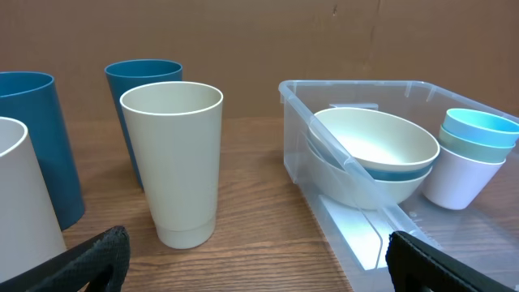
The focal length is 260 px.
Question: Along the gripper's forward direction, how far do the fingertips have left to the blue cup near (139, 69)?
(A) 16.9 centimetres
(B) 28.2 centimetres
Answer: B

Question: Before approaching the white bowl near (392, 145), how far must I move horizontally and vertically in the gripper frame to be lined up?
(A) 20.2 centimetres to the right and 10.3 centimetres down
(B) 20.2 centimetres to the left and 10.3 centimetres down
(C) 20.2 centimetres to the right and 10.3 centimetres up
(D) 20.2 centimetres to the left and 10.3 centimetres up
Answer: A

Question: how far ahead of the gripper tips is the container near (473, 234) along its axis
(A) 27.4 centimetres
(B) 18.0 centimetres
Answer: B

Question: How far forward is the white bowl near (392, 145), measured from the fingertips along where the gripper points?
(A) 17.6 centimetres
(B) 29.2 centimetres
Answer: B

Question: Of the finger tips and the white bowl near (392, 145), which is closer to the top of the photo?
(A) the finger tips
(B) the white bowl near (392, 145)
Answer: B

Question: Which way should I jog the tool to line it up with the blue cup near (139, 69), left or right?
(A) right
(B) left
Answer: B

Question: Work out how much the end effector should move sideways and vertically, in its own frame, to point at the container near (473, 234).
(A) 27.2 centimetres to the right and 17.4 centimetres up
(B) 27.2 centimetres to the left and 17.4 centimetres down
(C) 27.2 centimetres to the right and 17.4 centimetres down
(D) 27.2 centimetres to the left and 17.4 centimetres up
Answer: C

